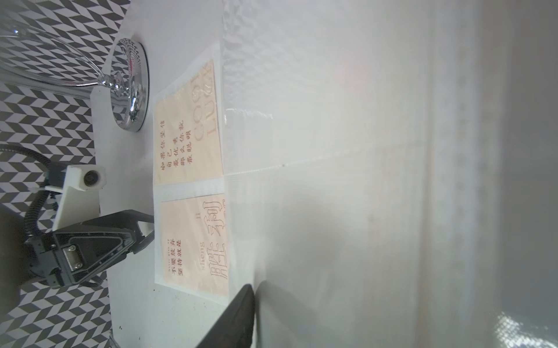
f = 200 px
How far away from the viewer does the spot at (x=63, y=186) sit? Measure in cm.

25.0

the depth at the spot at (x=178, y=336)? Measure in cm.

27.9

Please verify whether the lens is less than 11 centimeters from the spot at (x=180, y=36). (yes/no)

No

